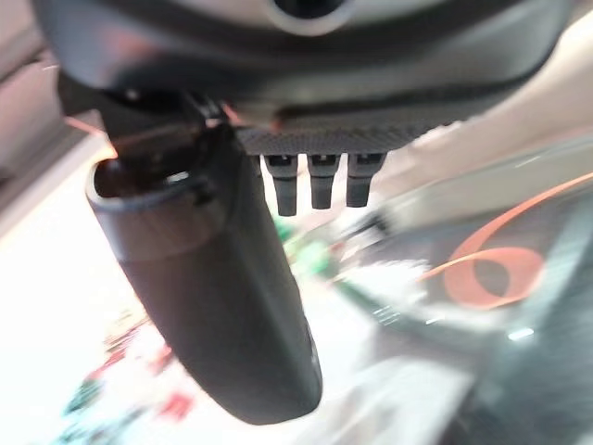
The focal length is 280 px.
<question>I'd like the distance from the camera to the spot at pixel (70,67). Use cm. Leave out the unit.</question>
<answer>4.3</answer>
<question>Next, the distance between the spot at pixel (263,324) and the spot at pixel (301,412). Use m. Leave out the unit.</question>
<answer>0.042</answer>
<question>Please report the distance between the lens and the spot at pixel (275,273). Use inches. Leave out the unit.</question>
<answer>2.6</answer>
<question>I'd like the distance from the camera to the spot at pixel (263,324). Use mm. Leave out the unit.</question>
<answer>64</answer>
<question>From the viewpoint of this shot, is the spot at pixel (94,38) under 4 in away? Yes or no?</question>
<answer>yes</answer>
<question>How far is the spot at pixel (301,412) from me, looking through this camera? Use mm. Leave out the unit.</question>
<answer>87</answer>
